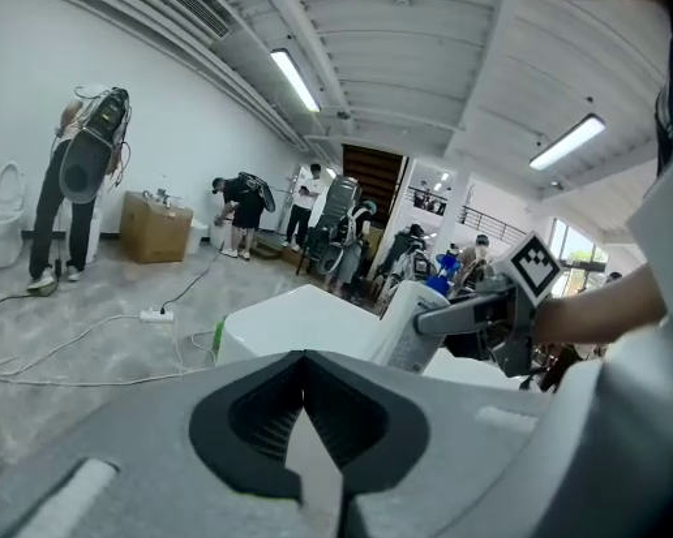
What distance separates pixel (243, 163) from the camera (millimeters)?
Estimated at 3100mm.
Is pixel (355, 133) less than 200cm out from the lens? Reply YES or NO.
NO
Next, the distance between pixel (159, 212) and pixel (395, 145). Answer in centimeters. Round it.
That's roughly 368cm.
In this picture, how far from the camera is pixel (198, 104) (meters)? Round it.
Somewhere near 1.80m.
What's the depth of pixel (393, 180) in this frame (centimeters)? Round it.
It's roughly 406cm from the lens.
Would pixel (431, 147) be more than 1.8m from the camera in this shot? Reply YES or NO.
YES
